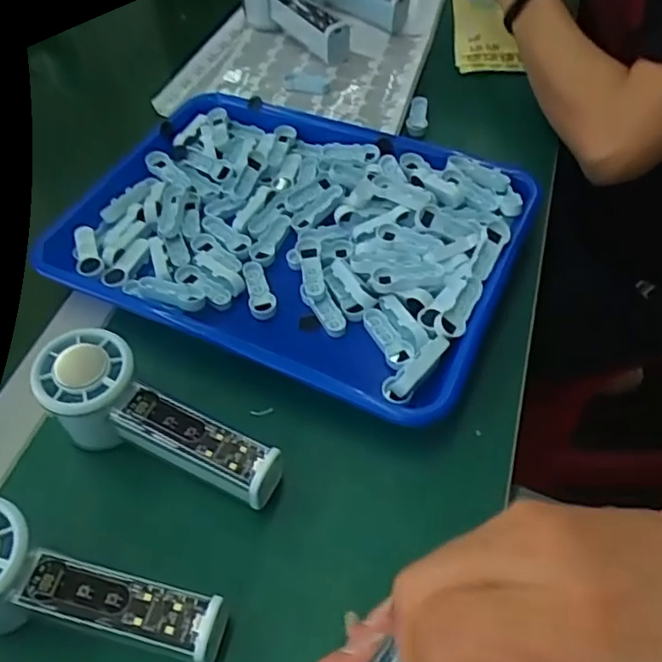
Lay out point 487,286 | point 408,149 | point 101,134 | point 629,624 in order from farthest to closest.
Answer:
point 101,134
point 408,149
point 487,286
point 629,624

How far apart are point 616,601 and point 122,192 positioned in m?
0.446

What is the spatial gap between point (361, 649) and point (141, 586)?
14.2 centimetres

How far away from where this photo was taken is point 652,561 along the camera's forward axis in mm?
169

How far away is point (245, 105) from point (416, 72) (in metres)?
0.169

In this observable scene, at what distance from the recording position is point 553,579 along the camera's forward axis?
0.157 metres

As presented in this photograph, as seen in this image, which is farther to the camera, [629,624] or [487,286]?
[487,286]

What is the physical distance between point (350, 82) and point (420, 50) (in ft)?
0.242

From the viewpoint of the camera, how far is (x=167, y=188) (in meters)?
0.492

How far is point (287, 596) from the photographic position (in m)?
0.347

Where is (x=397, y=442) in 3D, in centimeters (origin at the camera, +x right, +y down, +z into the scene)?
(4.2, 7.0, 39.1)

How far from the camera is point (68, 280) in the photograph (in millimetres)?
435

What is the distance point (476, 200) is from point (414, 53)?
215 millimetres

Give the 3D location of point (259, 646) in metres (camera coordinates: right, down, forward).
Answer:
(-0.038, 0.168, 0.331)

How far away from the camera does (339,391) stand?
38.0 cm

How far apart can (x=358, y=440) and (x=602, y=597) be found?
0.248 m

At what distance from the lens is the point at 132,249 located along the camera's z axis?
18.25 inches

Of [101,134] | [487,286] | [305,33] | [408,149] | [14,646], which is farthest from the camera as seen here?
[101,134]

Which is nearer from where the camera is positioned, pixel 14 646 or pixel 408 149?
pixel 14 646

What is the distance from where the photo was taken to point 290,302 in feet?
1.480

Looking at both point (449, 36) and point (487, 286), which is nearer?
point (487, 286)

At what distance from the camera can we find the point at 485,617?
0.511ft

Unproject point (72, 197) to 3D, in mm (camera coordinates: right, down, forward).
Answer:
(-394, -203, 948)
